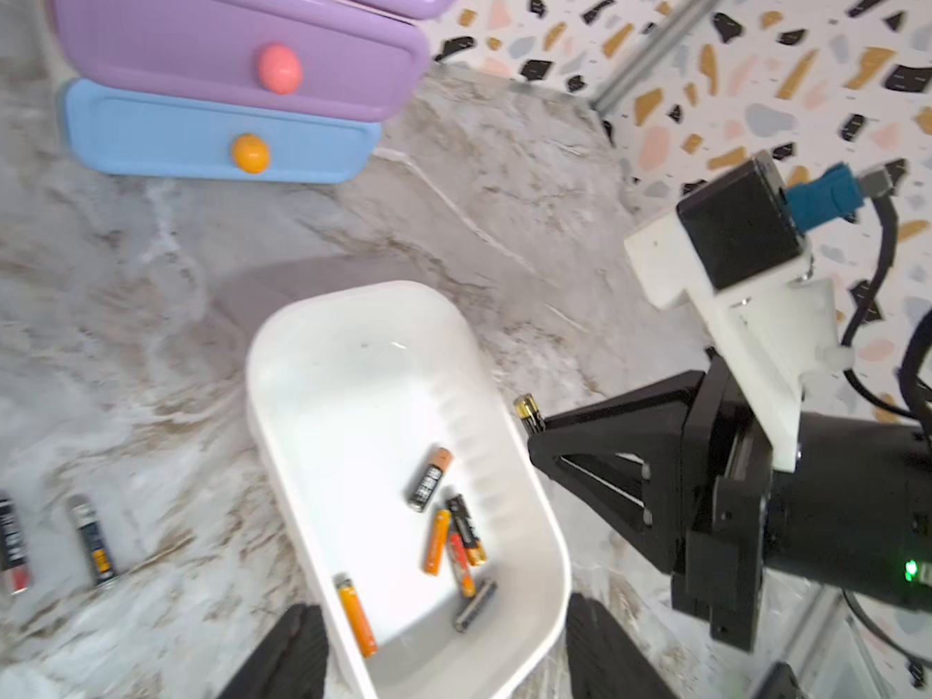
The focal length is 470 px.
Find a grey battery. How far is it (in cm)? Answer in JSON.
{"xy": [481, 598], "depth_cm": 34.4}
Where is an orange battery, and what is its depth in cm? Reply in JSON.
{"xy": [444, 513], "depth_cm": 35.0}
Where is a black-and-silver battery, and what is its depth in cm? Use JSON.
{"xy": [5, 531], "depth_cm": 22.2}
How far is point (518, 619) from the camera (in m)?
0.33
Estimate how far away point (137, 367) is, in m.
0.28
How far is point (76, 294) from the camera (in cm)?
27.7
